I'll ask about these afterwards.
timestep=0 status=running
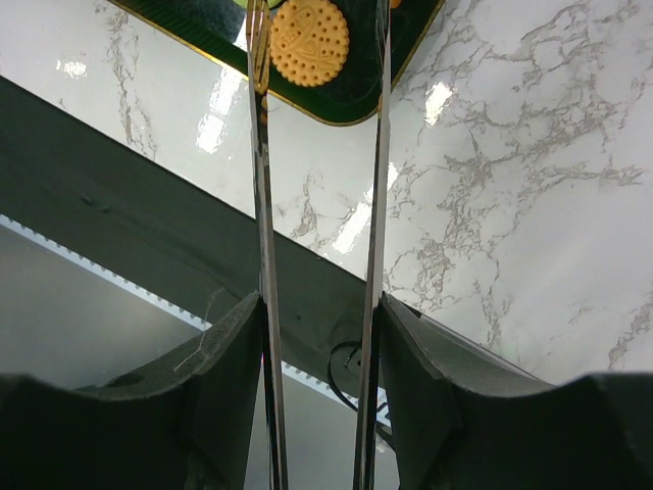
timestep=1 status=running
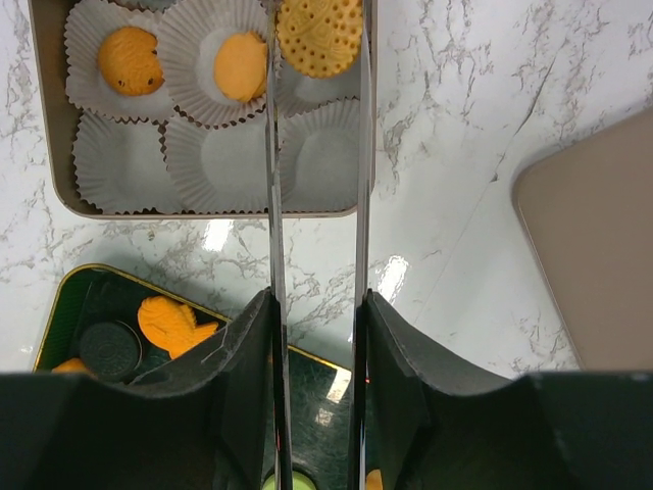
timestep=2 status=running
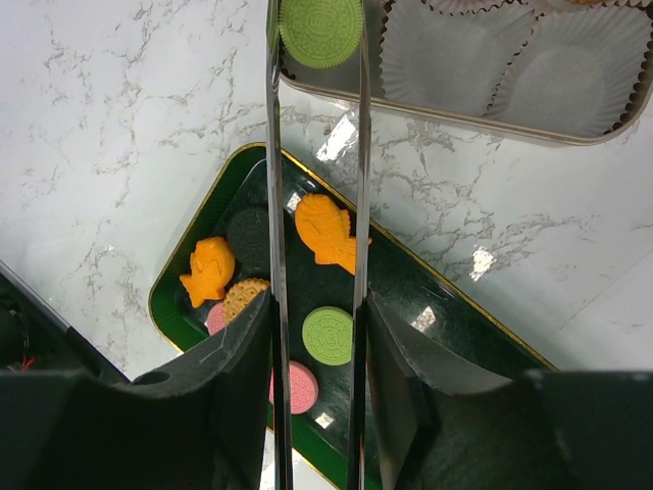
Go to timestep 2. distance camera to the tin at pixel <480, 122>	19.5 cm.
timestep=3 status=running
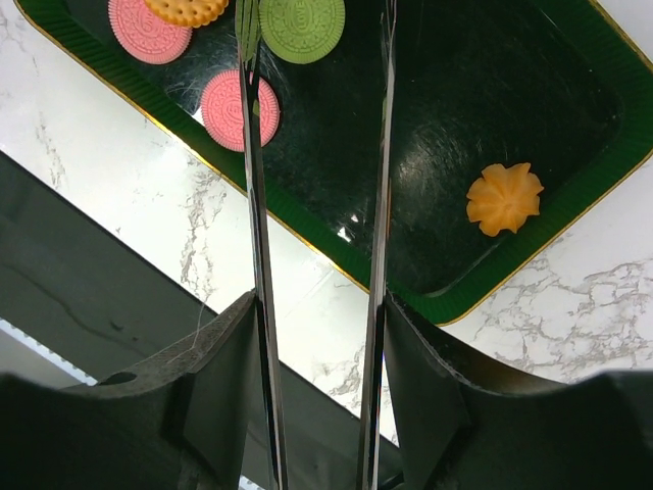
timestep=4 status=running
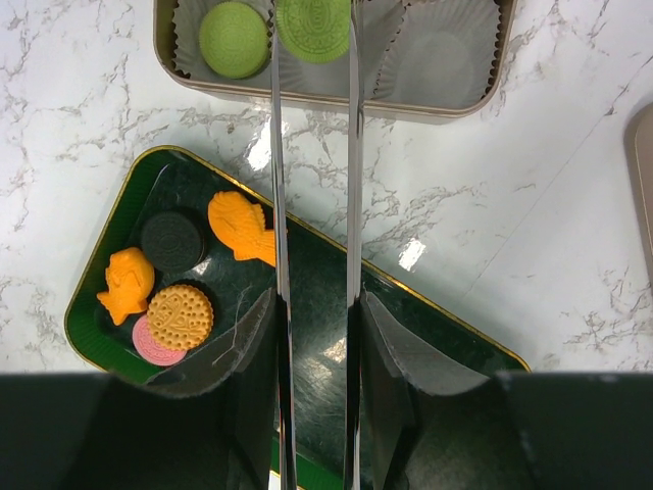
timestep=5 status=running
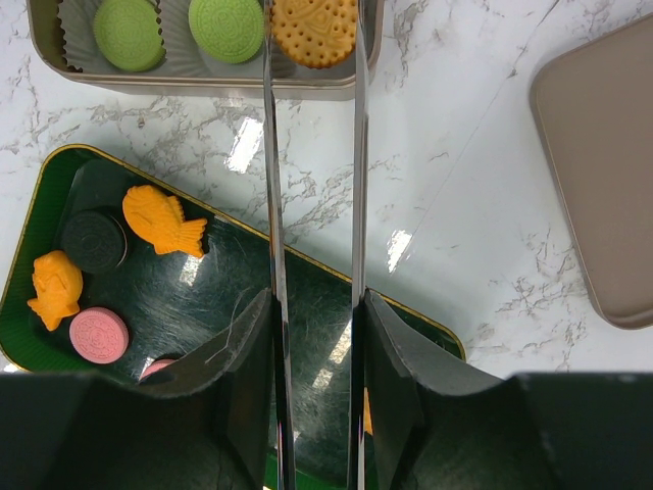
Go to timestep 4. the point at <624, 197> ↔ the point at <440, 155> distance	12.3 cm.
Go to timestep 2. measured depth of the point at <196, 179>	30.8 cm.
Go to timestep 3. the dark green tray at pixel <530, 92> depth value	21.4 cm.
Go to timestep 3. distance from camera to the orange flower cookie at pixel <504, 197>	22.6 cm.
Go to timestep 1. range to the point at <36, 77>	27.2 cm.
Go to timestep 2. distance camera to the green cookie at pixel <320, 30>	15.7 cm.
